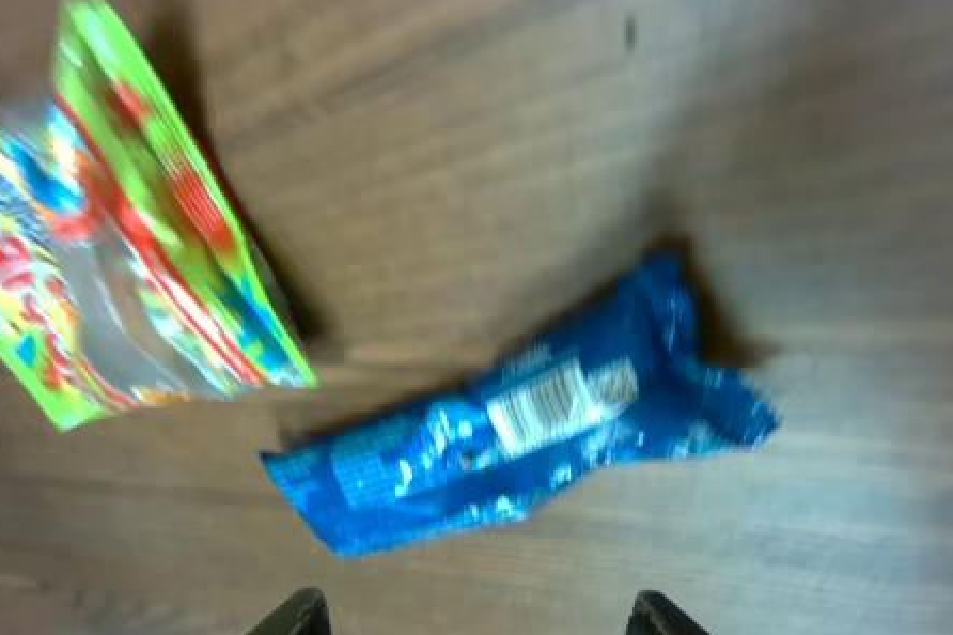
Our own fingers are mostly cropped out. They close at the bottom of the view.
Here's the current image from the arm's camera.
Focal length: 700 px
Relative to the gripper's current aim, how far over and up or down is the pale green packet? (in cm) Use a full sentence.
The planar move that aligns the end effector with the pale green packet is 13.5 centimetres to the left and 2.7 centimetres up.
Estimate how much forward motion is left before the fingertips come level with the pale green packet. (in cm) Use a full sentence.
The forward distance from the fingertips along the tool axis to the pale green packet is 14.7 centimetres.
